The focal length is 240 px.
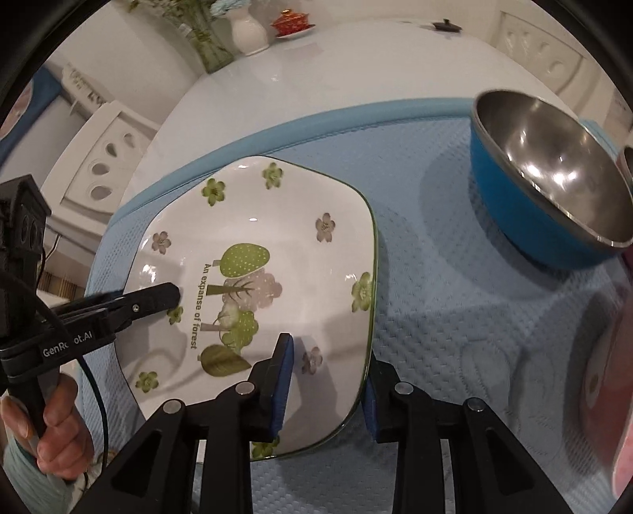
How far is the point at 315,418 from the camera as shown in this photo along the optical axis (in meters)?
0.102

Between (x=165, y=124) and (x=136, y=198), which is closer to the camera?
(x=136, y=198)

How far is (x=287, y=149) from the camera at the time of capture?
19.2 cm

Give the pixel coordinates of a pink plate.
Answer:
(617, 395)

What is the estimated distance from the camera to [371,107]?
0.205 meters

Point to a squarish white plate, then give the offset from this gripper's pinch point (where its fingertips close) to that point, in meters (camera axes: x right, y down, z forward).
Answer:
(276, 206), offset (-0.030, -0.087, 0.029)

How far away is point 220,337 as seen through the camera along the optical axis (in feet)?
0.486

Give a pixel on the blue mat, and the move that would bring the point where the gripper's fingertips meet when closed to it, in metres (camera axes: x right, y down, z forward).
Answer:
[454, 336], offset (0.074, -0.005, -0.012)

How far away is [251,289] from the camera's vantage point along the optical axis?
0.508ft

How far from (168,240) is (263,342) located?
0.112m

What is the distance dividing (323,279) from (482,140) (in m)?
0.119

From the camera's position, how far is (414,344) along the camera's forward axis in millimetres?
122

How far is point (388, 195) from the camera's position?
0.153 m

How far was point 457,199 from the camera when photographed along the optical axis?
0.457ft

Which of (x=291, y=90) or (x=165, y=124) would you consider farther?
(x=165, y=124)

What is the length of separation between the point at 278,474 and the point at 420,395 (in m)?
0.110

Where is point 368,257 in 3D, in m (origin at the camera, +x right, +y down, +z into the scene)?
(0.025, -0.012, 0.119)

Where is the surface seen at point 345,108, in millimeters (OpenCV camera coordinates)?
(29, -186, 214)

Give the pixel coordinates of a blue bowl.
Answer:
[545, 174]

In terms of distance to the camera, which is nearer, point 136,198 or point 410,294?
point 410,294

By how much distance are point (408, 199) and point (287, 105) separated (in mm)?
216

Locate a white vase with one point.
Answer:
[249, 31]

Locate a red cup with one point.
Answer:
(290, 19)
